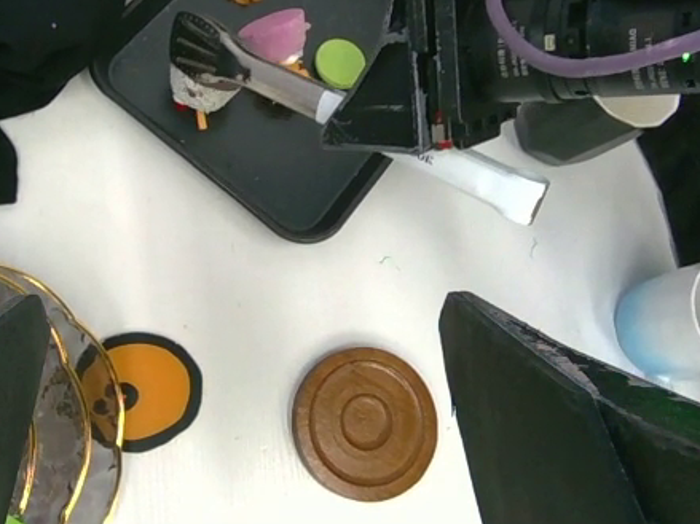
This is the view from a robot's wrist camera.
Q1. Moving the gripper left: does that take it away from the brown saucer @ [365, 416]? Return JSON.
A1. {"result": true}

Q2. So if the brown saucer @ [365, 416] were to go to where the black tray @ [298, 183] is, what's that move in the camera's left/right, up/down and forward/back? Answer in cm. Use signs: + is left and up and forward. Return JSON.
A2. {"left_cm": 4.6, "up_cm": 17.3, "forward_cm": 4.9}

